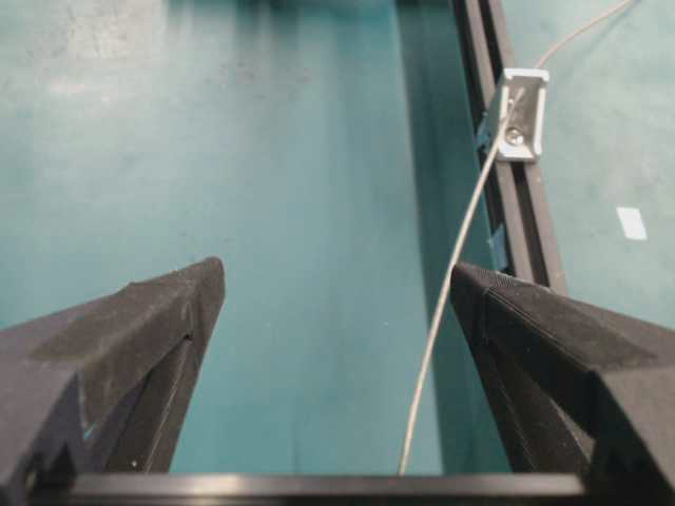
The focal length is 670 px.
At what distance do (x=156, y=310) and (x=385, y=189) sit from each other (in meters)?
0.215

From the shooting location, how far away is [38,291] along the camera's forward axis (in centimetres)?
27.5

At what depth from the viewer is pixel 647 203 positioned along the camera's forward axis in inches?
12.97

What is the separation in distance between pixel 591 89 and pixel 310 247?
0.191m

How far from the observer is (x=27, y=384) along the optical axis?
0.292 feet

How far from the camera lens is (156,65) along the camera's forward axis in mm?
351

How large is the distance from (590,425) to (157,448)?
0.076 metres

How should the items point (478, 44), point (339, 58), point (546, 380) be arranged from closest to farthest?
point (546, 380) < point (478, 44) < point (339, 58)

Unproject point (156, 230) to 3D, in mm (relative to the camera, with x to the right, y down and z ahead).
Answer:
(-75, -8, 296)

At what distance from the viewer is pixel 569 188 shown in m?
0.331

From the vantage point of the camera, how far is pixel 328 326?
0.918 ft

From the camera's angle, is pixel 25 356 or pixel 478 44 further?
pixel 478 44

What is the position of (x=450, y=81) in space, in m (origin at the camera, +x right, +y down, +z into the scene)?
(0.068, -0.091, 0.366)

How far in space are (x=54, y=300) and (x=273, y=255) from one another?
93 mm

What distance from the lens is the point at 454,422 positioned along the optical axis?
26.3 cm

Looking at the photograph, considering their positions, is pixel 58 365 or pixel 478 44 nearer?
pixel 58 365

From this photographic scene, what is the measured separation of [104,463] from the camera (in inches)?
4.70

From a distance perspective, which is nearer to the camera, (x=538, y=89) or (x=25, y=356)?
(x=25, y=356)

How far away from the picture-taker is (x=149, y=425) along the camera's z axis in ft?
0.419

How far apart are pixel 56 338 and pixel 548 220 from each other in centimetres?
22.1

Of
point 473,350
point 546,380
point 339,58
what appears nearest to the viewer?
point 546,380

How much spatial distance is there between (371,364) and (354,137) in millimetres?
122

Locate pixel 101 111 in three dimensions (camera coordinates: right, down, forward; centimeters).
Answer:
(-11.0, -6.8, 33.0)
